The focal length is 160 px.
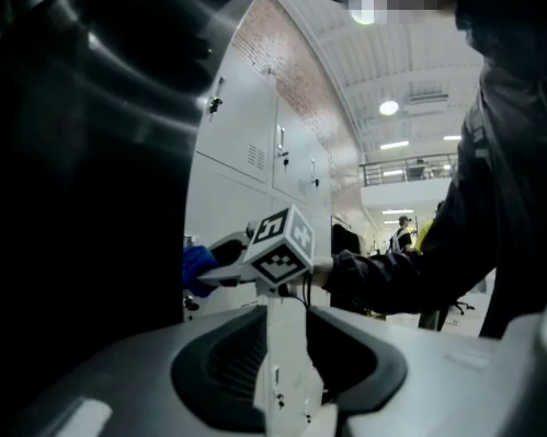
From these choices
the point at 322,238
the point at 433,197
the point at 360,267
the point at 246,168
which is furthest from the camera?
the point at 433,197

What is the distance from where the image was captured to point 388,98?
9.209ft

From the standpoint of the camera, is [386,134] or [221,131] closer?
[221,131]

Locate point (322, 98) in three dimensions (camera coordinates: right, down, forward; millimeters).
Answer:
(784, -2027, 2384)

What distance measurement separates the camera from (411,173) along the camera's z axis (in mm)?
3379

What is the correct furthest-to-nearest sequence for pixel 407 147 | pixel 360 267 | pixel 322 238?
pixel 407 147
pixel 322 238
pixel 360 267

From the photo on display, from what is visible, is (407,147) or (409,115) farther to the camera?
(407,147)

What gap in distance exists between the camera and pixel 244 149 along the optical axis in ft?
1.481

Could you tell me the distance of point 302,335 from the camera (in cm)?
58.4

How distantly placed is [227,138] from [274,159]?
193mm

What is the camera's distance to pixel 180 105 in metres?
0.140

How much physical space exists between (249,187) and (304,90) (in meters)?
2.198

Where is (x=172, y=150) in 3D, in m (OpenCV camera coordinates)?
(-0.091, -0.063, 0.135)

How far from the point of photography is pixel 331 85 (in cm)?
293.2

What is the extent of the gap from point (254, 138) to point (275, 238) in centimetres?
40.6

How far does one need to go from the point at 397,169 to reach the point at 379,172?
456 mm

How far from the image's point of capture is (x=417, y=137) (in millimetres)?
3178

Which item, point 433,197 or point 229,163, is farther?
point 433,197

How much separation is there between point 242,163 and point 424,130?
5030 mm

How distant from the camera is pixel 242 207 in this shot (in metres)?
0.430

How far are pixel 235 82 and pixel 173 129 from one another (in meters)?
0.444

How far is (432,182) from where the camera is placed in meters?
2.862

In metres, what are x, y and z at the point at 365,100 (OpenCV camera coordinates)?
(2.029, -2.751, 3.047)
